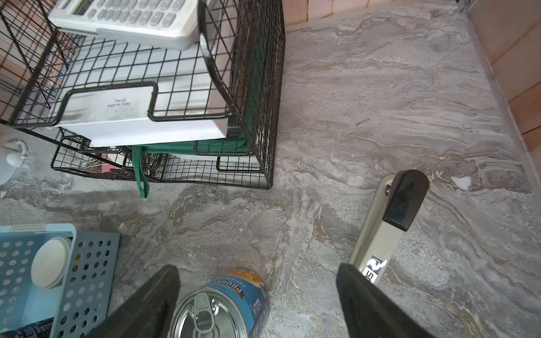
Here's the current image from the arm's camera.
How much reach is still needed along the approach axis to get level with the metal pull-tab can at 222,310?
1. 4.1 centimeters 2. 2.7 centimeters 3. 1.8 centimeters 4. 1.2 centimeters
1

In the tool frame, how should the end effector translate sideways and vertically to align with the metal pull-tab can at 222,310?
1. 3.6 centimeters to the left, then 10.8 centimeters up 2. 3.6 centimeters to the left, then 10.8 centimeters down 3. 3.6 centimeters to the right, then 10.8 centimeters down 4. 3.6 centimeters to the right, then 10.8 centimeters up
2

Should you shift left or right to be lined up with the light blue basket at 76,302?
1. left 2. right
1

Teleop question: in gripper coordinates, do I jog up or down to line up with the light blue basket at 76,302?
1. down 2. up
1

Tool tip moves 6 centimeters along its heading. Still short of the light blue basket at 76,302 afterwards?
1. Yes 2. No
1

